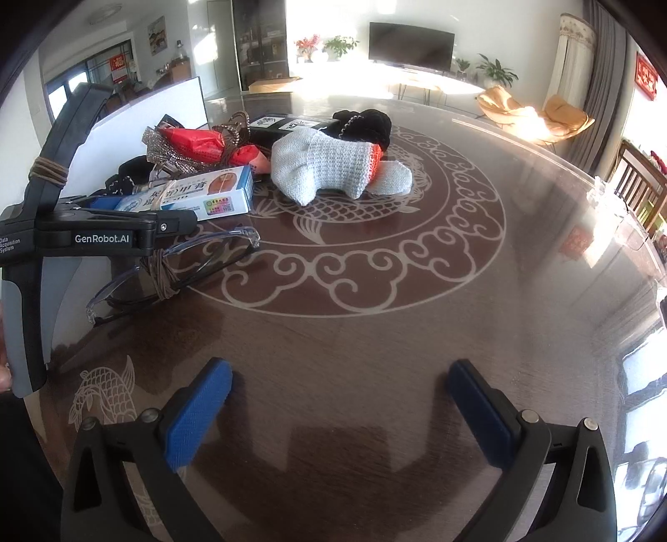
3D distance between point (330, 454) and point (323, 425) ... 1.4 cm.
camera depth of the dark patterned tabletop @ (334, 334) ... 12.4 cm.
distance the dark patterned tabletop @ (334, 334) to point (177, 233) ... 12.6 cm.
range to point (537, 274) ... 14.6 cm.
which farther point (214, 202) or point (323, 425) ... Point (214, 202).
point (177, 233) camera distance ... 14.8 cm.
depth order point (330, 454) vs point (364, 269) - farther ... Point (364, 269).
